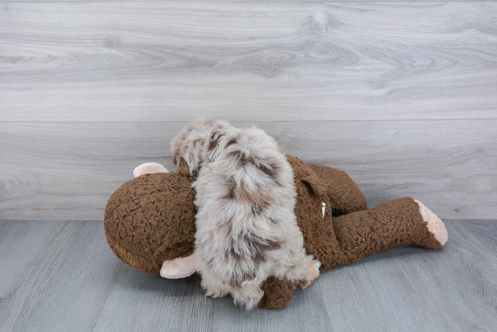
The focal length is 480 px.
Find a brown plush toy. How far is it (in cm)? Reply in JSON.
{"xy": [318, 214], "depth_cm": 80.6}
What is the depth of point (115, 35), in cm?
89.8
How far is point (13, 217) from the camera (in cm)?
103.2
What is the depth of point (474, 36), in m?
0.903
